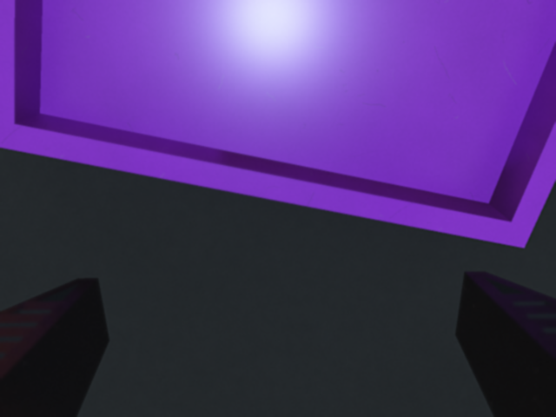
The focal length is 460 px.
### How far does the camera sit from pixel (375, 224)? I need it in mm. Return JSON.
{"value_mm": 140}

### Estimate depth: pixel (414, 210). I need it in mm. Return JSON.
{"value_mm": 121}

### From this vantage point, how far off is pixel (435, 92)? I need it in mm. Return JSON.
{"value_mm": 123}

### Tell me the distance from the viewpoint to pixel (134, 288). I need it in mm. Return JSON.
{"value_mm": 147}

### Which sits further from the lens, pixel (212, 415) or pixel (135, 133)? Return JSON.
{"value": "pixel (212, 415)"}

